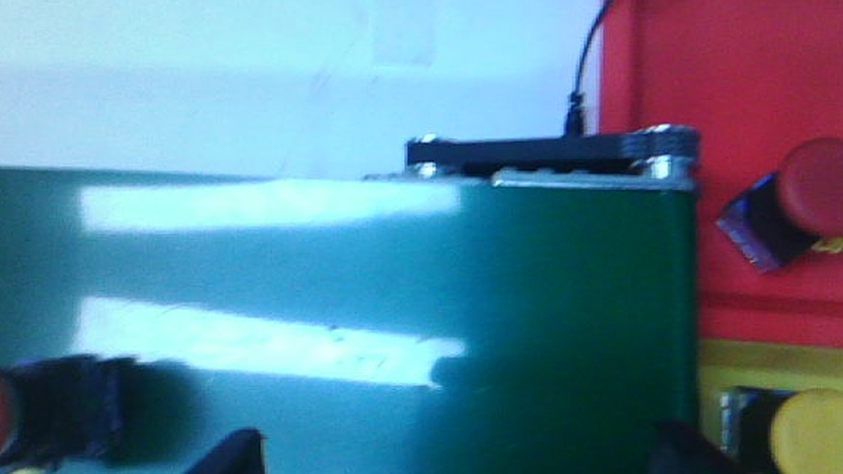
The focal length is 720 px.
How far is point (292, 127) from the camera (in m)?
0.358
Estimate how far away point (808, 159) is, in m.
0.268
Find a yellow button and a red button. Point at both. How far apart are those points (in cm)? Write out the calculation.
Yellow button: at (824, 436), depth ≈ 25.4 cm
Red button: at (831, 181), depth ≈ 26.6 cm
Gap in the image plane ≈ 9.1 cm
Depth gap = 26.6 - 25.4 = 1.2 cm
Straight-line distance = √(gap in the image plane² + depth gap²) = √(9.1² + 1.2²) = 9.2 cm
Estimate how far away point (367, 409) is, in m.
0.268
